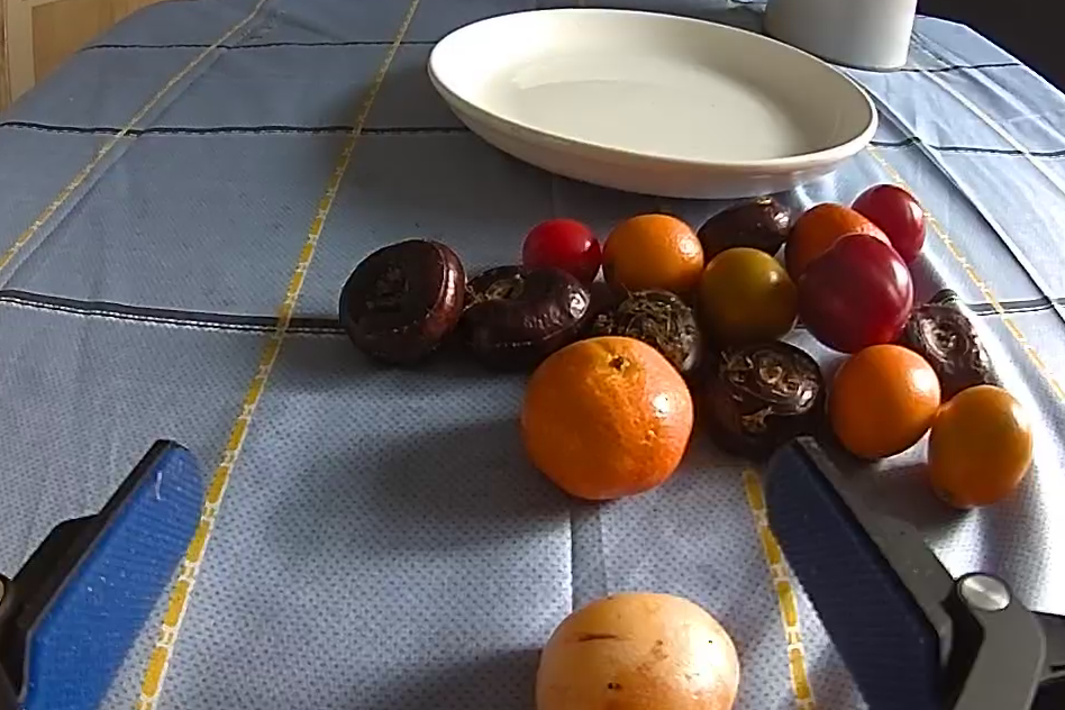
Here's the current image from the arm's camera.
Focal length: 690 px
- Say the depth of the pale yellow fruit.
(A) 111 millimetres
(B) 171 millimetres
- (A) 111 millimetres
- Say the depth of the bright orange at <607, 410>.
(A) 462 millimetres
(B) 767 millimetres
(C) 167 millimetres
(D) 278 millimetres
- (C) 167 millimetres
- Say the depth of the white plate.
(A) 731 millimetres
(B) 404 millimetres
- (B) 404 millimetres
